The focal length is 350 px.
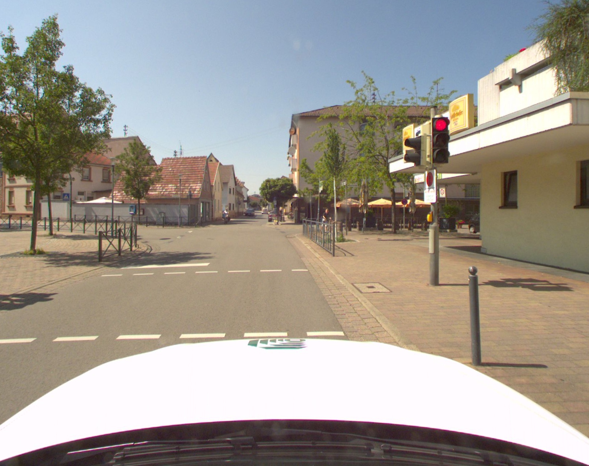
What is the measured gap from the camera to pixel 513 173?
33.3 feet

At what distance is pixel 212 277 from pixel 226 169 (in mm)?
54181

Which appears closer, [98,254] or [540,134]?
[540,134]

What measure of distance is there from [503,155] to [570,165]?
5.06 feet

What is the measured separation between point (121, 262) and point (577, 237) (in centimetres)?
1165

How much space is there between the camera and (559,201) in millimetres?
8494

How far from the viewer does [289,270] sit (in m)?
8.36

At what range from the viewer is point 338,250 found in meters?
12.1

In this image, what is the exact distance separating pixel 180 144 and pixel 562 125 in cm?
4073

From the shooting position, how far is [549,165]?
8.71 meters

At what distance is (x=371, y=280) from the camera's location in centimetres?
720

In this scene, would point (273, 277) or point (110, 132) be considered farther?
point (110, 132)

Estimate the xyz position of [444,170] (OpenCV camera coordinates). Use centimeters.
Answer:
(524, -222, 1277)

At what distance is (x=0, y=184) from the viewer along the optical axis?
40700 mm

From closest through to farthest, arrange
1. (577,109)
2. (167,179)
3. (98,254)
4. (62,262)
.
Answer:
1. (577,109)
2. (62,262)
3. (98,254)
4. (167,179)

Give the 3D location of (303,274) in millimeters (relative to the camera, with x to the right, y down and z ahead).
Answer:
(147, 886, 7867)

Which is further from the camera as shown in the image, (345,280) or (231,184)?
(231,184)

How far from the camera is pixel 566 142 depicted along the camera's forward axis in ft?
25.1

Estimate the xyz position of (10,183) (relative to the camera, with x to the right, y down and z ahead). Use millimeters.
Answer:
(-34232, -5889, 39771)

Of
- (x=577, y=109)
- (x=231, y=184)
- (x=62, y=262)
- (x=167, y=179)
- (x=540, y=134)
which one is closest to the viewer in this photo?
(x=577, y=109)

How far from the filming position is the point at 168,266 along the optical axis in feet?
31.2

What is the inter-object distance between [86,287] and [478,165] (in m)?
11.4

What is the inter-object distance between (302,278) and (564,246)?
6005 mm
